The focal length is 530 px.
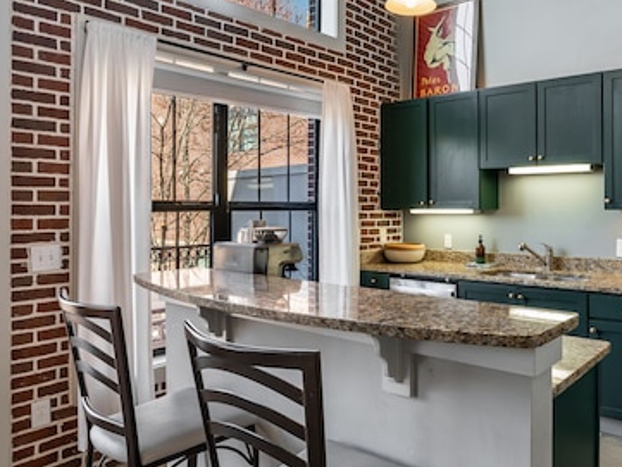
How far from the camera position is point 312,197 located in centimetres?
434

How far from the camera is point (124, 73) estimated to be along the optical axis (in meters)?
3.03

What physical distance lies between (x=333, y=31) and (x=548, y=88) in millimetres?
1772

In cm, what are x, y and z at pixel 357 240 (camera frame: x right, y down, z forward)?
(39, 5, 422)

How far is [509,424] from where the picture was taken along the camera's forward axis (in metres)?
1.30

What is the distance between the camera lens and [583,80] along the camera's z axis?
3317mm

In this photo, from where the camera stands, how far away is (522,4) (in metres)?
3.93

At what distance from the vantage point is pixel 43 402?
2921 millimetres

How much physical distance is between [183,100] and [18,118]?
1.01 metres

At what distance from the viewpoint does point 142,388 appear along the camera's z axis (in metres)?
3.16

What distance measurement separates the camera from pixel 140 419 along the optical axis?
2.02 metres

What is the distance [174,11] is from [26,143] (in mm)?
1143

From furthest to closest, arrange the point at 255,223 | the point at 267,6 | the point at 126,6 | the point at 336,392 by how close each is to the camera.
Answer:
the point at 267,6 > the point at 126,6 > the point at 255,223 > the point at 336,392

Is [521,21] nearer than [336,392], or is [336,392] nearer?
[336,392]

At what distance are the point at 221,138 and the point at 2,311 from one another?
5.18 ft

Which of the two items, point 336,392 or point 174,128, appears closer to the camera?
point 336,392

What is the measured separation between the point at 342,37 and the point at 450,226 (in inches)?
71.5

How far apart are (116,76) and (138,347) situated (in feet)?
4.74

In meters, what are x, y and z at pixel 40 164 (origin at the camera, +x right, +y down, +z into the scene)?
(-1.28, -0.34, 2.87)

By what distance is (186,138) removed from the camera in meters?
3.60

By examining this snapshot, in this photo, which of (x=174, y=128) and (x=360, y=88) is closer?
(x=174, y=128)

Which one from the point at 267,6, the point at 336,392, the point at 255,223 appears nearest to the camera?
the point at 336,392

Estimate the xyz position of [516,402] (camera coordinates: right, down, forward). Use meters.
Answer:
(0.51, 0.42, 1.28)
